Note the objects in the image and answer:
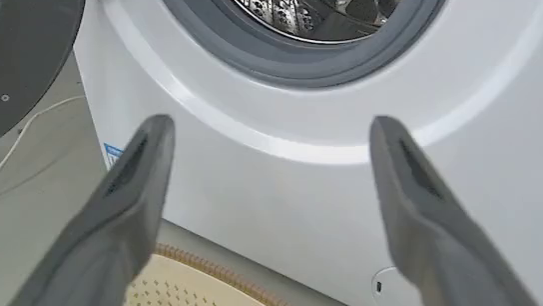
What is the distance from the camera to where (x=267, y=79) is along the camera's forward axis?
0.514 meters

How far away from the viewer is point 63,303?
0.070m

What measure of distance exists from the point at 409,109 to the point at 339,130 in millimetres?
79

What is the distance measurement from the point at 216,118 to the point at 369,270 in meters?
0.245

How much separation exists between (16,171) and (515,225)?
85.7 centimetres

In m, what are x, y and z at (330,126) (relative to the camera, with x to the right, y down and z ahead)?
(0.060, -0.028, 0.501)

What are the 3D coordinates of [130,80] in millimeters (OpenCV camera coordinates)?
(-180, -93, 612)

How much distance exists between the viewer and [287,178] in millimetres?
553

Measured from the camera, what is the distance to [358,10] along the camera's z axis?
80.8cm

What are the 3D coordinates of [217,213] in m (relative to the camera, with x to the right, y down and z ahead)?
(-0.074, 0.079, 0.669)

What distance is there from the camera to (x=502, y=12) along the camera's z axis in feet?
1.170

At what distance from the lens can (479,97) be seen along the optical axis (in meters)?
0.393

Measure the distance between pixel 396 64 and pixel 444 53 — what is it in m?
0.043

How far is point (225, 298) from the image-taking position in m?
0.537

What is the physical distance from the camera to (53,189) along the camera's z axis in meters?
0.885

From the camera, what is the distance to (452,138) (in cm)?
41.7

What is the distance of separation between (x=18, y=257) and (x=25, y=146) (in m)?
0.315
